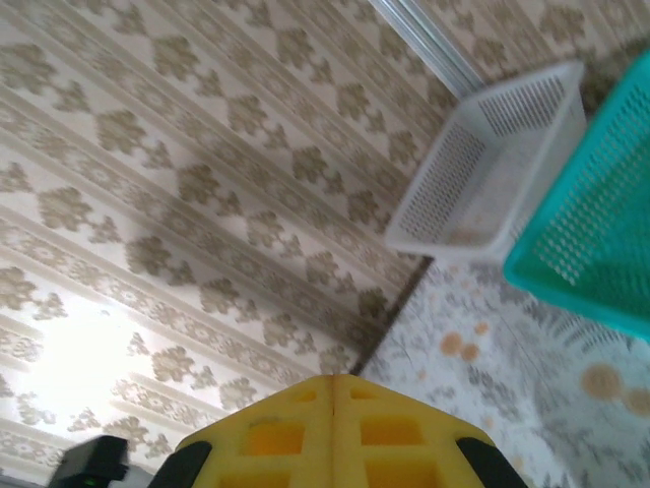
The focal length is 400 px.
the surface at [413, 208] behind the surface at [592, 50] (depth) ... 16.8 centimetres
the surface at [175, 440] depth from viewpoint ... 70.4 centimetres
estimated 3D distance, the surface at [592, 50] to the surface at [413, 208] ... 35.9 centimetres
the surface at [345, 440] distance from lens ... 6.5 centimetres
